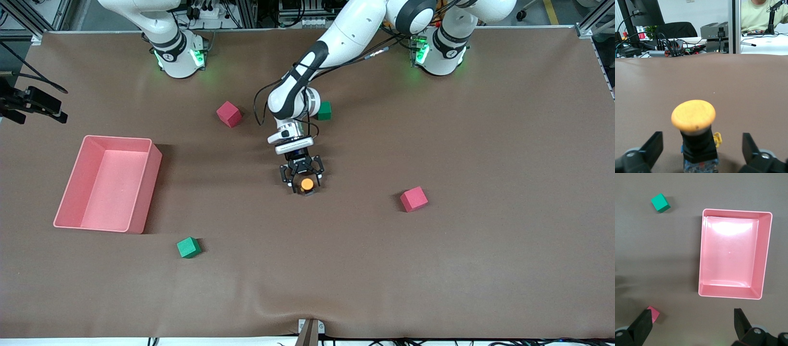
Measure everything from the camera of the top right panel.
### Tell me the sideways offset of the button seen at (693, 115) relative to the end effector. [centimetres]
Left 0.4 cm

